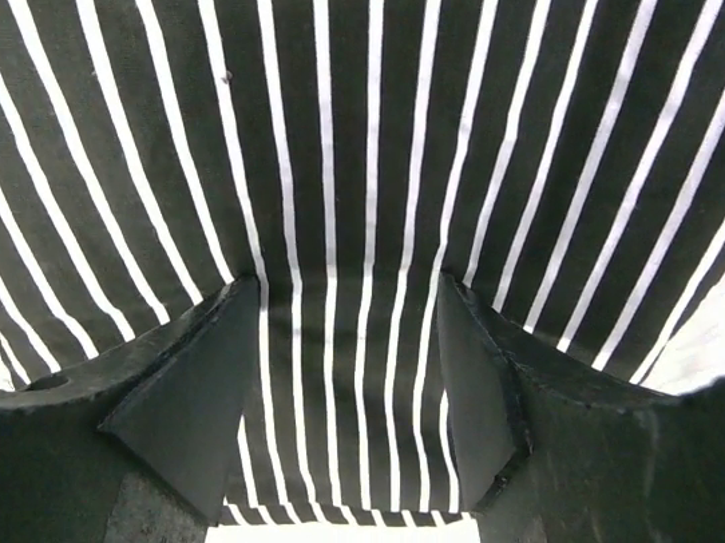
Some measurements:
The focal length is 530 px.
With respect to the gripper tips, the lateral displacement of the striped fabric near (337,100) is 0.1 centimetres to the left.
